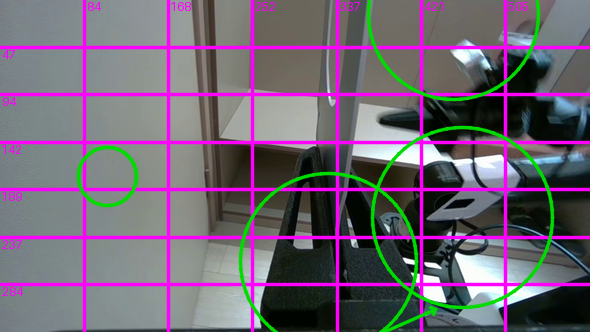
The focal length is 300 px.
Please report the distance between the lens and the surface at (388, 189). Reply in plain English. It's 148.9 cm away.
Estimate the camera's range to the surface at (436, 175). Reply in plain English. The surface at (436, 175) sits about 46.6 cm away.
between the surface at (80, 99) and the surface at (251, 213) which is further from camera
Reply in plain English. The surface at (251, 213) sits farther back.
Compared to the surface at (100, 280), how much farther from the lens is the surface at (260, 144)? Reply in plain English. That's about 64.5 cm.
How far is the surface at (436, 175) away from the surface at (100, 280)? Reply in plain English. Just about 49.4 cm.
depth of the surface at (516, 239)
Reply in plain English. That's 136.3 cm.
